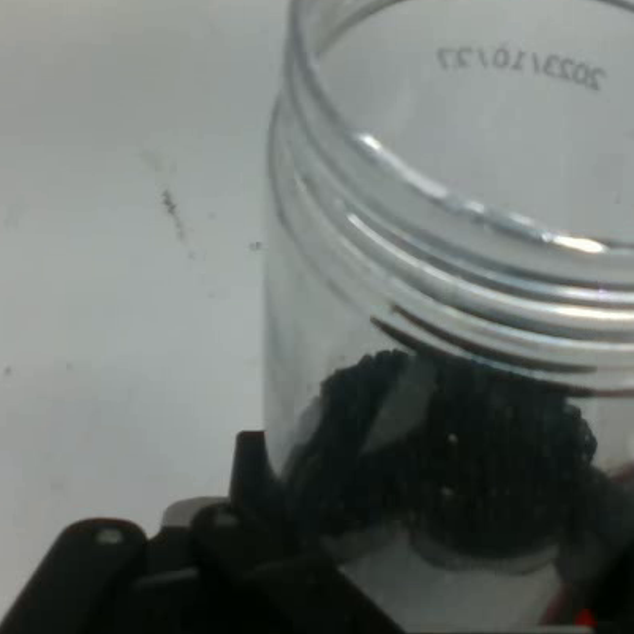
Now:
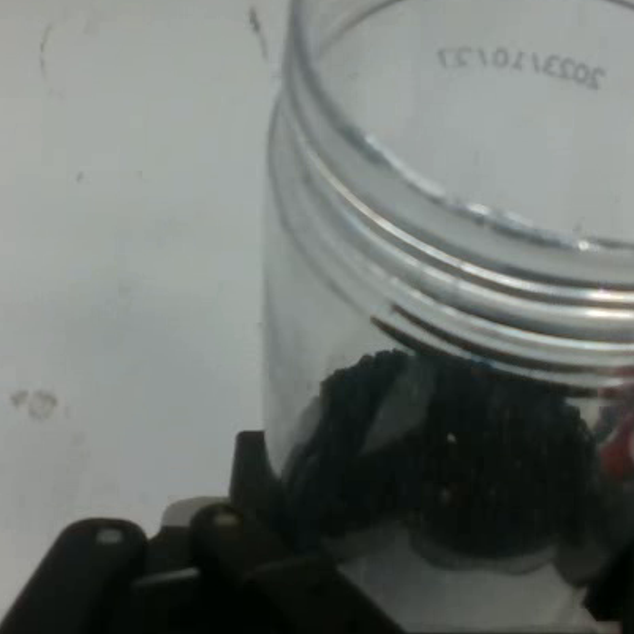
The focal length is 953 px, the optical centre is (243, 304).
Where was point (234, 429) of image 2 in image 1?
hidden
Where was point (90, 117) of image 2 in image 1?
[15, 310]
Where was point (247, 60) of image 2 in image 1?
[164, 243]
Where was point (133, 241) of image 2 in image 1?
[63, 435]
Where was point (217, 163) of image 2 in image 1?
[141, 349]
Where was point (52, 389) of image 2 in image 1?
out of view
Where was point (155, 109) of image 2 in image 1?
[79, 298]
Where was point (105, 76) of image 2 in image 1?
[28, 267]
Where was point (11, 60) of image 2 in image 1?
out of view
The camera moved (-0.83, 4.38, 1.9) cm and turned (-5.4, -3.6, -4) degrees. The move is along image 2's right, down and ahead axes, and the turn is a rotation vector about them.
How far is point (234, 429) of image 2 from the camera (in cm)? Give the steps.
In image 1: hidden, so can't triangulate
Depth by eye ≈ 39.5 cm
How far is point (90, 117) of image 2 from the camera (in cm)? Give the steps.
In image 1: (15, 310)
Lens distortion: small
With the camera's turn undone = (15, 310) rotated by (5.4, 3.6, 4) degrees = (80, 207)
Disparity in y = 207 - 117 = 90 px
Pixels from centre = 207 - 304 = -97 px
Depth = (focal length · move down - pixels from centre · move ahead) / disparity = (953 · 4.38 - (-97) · 1.9) / 90 = (4174.14 - (-184.3)) / 90 = 4358.44 / 90 = 48.4 cm
